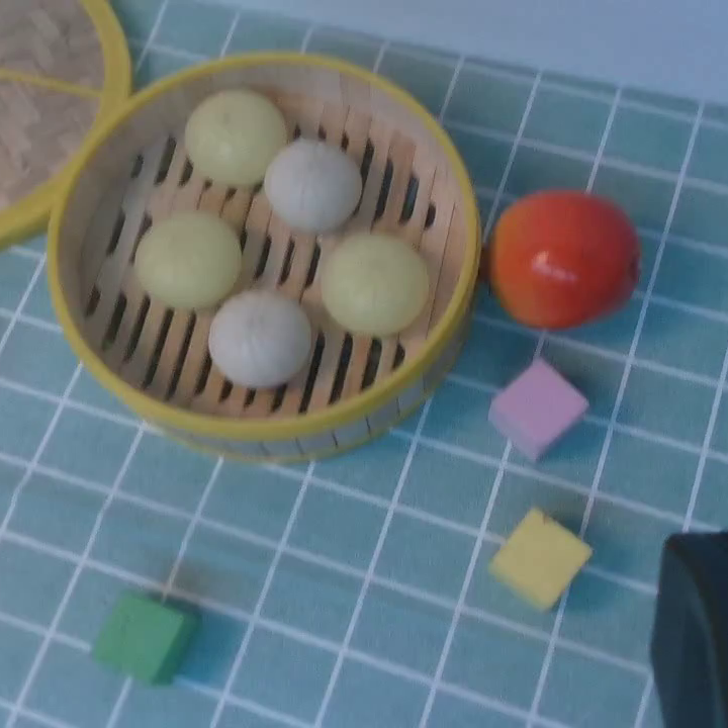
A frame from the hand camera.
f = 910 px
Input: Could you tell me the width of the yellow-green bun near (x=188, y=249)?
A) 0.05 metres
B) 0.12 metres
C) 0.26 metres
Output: A
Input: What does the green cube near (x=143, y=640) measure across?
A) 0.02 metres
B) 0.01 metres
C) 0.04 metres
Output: C
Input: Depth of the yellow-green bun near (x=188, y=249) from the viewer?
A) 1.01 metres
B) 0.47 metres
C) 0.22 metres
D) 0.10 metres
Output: B
